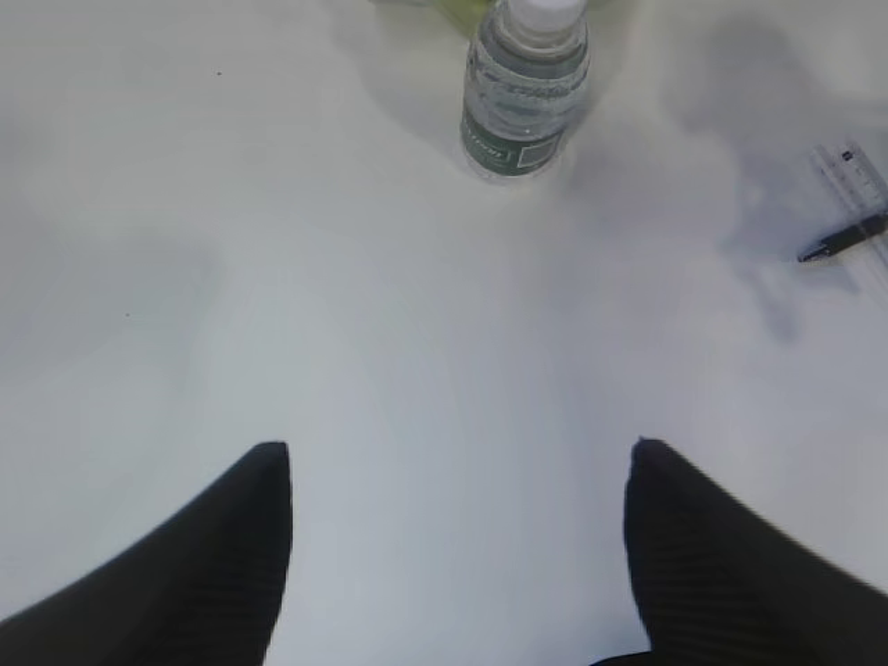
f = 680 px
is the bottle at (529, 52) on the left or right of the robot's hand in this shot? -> right
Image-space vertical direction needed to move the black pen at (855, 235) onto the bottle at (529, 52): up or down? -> up
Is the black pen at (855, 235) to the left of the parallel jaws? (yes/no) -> No
